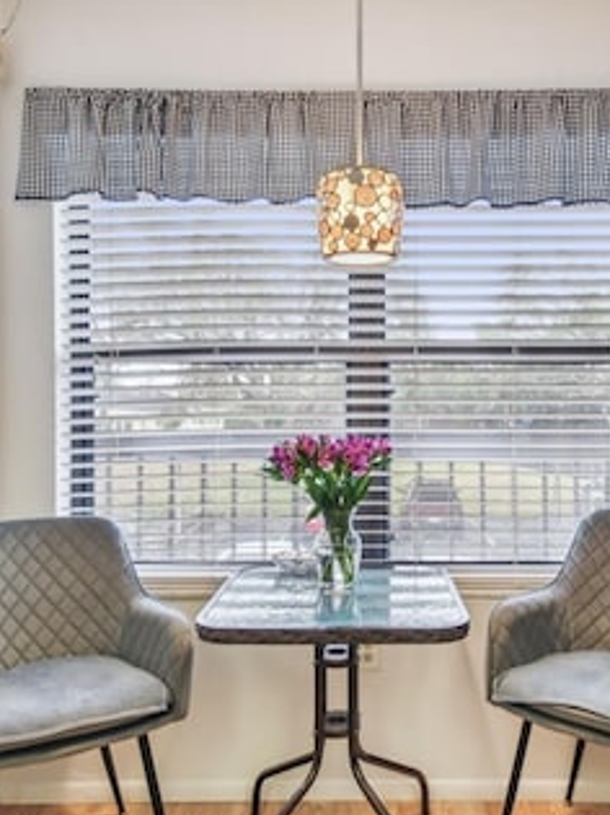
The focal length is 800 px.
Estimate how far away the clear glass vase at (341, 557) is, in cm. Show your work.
Opposite edges: (335, 512), (343, 592)
Real size ~ 21.9 cm
Size in pixels = sqrt((343 - 335)**2 + (592 - 512)**2) = 80 px
Depth = focal length * real size / size in pixels = 800 * 21.9 / 80 = 219.0 cm
